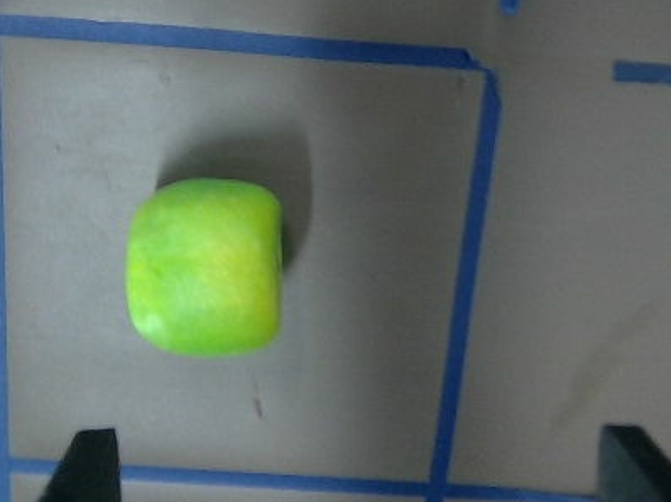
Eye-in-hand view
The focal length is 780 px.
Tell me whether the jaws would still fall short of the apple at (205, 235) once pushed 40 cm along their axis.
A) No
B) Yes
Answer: A
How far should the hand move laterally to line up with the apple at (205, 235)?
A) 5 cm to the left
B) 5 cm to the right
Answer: A
